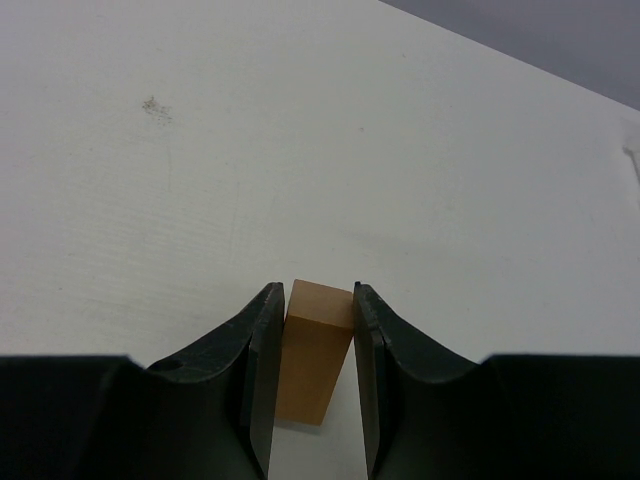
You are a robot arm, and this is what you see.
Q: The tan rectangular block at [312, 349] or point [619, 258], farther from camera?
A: point [619, 258]
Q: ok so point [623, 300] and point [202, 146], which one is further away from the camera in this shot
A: point [623, 300]
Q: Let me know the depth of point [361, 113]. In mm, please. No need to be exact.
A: 298mm
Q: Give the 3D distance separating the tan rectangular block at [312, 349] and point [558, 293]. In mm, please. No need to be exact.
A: 208mm
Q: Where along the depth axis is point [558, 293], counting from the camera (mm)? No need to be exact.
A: 265mm
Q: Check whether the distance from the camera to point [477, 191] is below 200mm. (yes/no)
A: no
